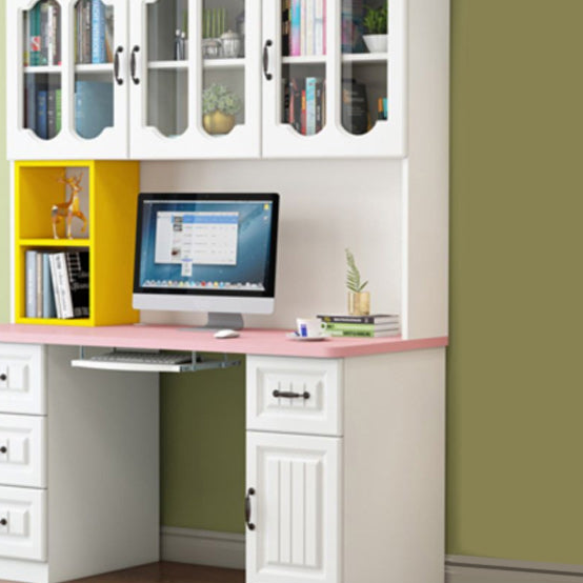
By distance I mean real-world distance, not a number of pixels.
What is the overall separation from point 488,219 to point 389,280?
0.38 metres

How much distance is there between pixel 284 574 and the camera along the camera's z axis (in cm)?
657

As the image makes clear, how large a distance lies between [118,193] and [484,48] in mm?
1410

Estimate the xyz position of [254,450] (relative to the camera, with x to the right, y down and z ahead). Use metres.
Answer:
(-0.11, 0.45, 6.59)

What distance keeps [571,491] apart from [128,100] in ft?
6.07

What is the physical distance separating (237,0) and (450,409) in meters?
1.41

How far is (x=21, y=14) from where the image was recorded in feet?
25.0

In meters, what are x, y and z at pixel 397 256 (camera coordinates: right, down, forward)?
(0.33, -0.11, 7.16)

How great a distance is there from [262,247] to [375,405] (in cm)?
80

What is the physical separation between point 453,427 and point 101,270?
130 cm

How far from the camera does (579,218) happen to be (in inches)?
269

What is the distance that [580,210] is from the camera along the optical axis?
6831mm

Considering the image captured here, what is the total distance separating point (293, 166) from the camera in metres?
7.43

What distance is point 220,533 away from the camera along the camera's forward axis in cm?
772

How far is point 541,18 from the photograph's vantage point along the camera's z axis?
22.6ft

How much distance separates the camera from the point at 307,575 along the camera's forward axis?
21.4 feet

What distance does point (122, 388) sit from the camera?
759 cm

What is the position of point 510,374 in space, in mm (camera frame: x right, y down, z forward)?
(660, 249, 6997)
